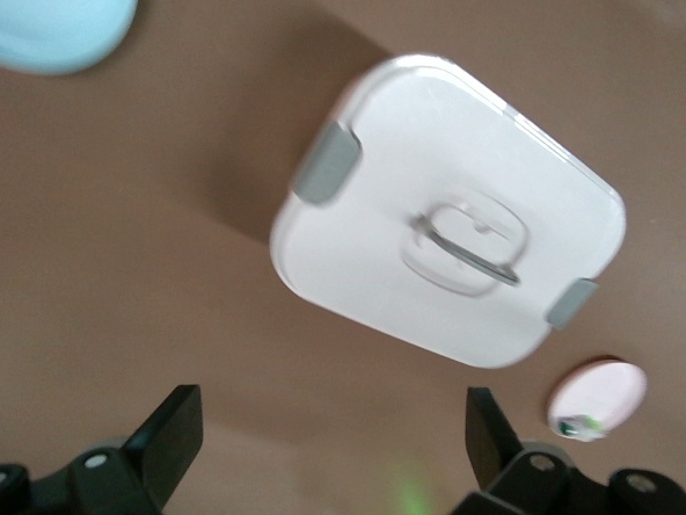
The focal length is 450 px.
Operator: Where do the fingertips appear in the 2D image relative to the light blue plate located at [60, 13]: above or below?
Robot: below
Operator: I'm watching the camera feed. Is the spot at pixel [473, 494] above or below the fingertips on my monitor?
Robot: below
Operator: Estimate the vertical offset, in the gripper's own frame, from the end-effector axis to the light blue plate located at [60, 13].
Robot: up 0.243 m
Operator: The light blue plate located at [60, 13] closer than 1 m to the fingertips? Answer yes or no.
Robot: yes
